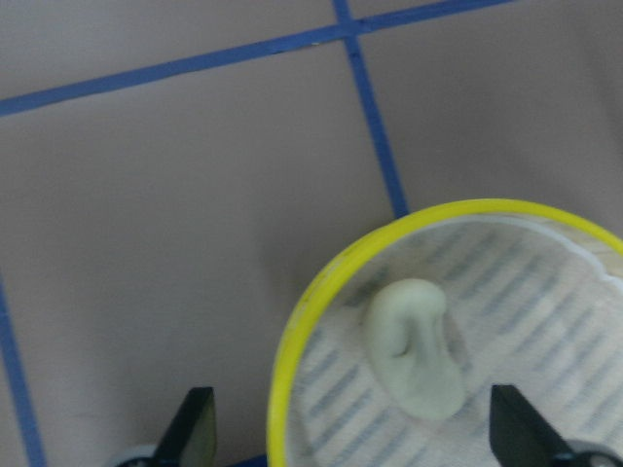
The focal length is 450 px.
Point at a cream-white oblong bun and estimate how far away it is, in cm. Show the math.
Position in the image: (412, 364)
Endpoints: (397, 282), (425, 418)
Apparent span = √((425 - 397)² + (418 - 282)²) = 139 px
Physical span ≈ 7.6 cm
Distance = focal length · physical span / apparent span = 450 · 7.6 / 139 = 24.6 cm
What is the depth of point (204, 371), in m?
0.260
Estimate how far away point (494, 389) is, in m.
0.145
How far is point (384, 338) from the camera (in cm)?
24.5
